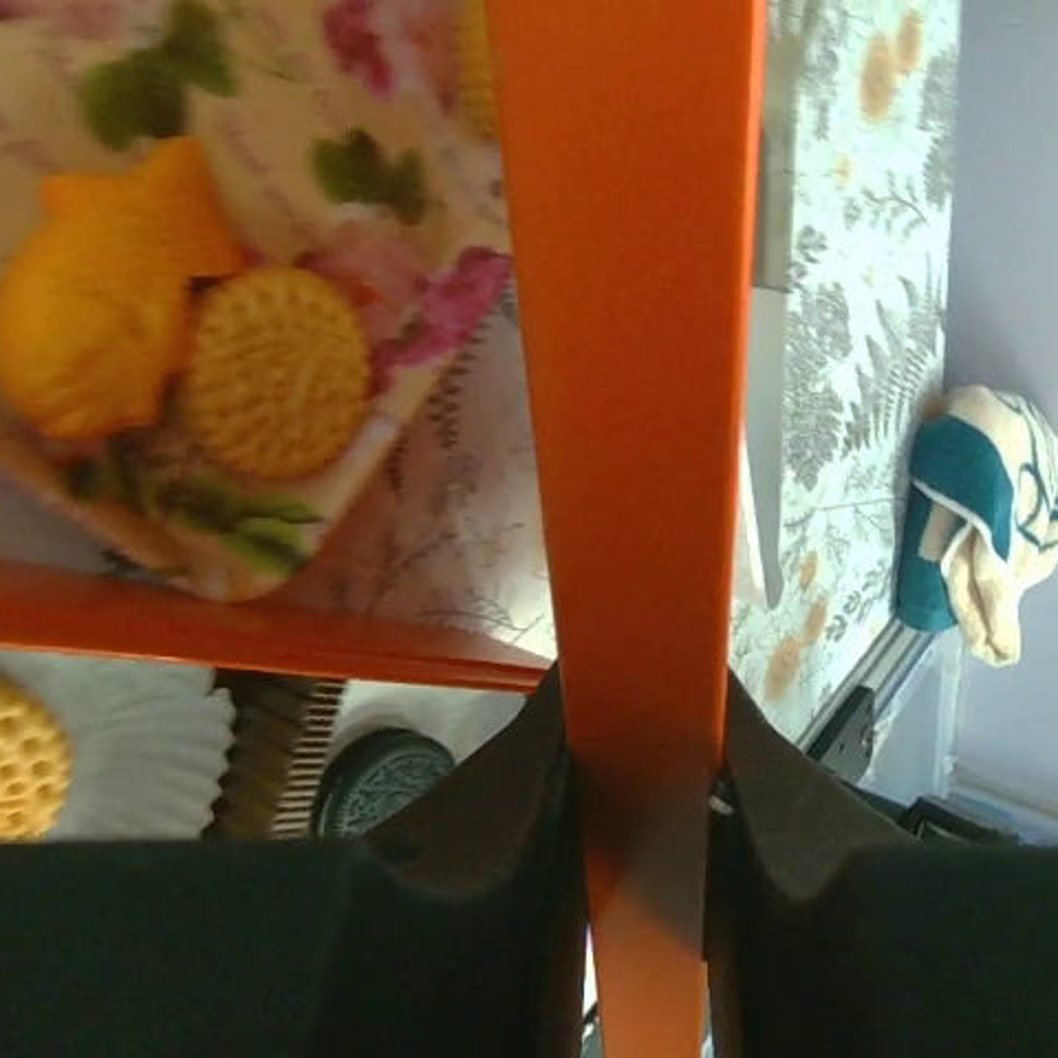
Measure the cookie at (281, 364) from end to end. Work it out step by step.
Real size ≈ 4.7 cm
Opposite edges: (257, 474), (302, 272)
Size in pixels = √((302 - 257)² + (474 - 272)²) = 207 px
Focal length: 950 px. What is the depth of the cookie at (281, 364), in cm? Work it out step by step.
Distance from the camera = focal length × real size / size in pixels = 950 × 4.7 / 207 = 21.6 cm
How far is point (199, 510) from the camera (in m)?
0.22
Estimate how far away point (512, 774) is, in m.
0.09
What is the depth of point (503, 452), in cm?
30.2
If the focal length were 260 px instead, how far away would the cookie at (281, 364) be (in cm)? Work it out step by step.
Distance from the camera = focal length × real size / size in pixels = 260 × 4.7 / 207 = 5.9 cm
